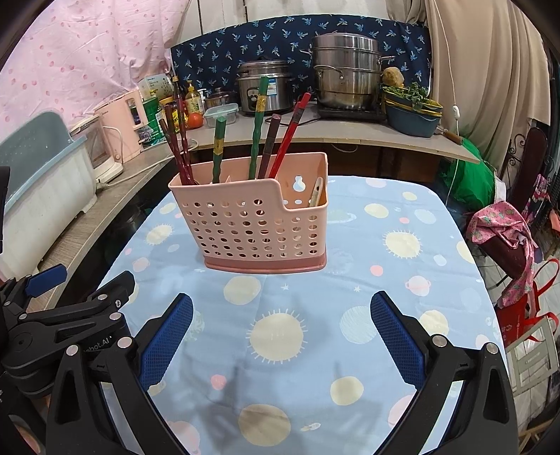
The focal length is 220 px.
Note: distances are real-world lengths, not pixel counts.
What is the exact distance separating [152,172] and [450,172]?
43.48 inches

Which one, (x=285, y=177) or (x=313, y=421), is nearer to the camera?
(x=313, y=421)

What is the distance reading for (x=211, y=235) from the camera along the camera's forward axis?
0.914 feet

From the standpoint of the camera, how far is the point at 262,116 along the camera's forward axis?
0.674 ft

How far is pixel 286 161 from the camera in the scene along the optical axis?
26.2 centimetres

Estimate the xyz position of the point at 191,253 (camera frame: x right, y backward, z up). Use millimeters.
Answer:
(-152, -354, -44)

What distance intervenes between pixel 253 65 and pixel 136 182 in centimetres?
68.0

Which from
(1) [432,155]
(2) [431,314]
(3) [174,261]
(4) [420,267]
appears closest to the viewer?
(2) [431,314]

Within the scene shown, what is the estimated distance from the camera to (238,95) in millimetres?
1026

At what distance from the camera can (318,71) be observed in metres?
0.696

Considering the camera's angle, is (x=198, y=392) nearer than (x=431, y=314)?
Yes

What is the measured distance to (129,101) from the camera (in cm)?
55.2

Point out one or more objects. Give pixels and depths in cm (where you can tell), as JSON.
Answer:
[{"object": "red stick", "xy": [292, 127], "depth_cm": 23.3}, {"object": "brown stick", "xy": [269, 141]}, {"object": "pale utensil", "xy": [316, 195], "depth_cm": 27.9}]

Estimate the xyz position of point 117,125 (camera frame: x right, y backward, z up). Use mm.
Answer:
(-559, -541, 358)

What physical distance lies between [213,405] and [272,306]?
146mm

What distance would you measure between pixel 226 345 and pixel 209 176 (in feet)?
0.724

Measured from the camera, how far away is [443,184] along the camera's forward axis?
2.527 feet

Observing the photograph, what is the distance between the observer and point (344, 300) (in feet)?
0.845
